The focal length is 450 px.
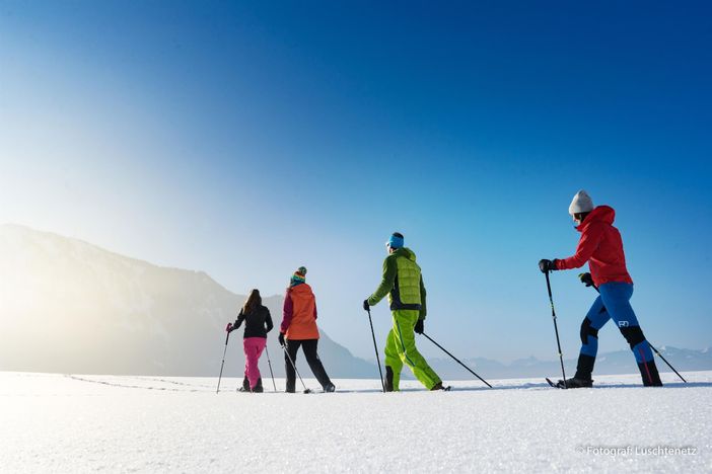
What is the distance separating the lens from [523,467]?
155 centimetres

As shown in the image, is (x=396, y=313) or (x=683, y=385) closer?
(x=683, y=385)

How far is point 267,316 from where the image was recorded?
9055mm

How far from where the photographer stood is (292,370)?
778 cm

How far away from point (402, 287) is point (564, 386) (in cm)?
222

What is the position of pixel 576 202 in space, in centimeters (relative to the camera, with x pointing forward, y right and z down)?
(523, 256, -41)

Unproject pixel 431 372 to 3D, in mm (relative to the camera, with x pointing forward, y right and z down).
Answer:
(5465, 914, 1638)

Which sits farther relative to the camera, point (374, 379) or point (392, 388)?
point (374, 379)

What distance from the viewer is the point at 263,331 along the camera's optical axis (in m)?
9.01

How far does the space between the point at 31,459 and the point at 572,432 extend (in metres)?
2.40

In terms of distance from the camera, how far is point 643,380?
15.1ft

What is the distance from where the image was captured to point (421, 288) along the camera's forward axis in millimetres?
6617

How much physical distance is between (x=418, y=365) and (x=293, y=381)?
9.94ft

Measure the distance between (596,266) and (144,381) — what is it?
8.82 metres

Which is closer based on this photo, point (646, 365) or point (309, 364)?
point (646, 365)

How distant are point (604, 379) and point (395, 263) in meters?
3.33

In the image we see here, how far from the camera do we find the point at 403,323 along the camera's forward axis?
585 cm

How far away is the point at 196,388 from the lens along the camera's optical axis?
327 inches

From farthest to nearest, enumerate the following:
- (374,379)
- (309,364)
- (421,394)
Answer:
(374,379) > (309,364) > (421,394)

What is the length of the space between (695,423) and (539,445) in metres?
0.97

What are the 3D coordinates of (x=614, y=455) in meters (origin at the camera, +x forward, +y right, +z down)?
(1.68, 0.96, 0.81)

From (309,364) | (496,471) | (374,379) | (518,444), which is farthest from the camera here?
(374,379)

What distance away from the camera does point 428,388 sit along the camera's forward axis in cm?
544
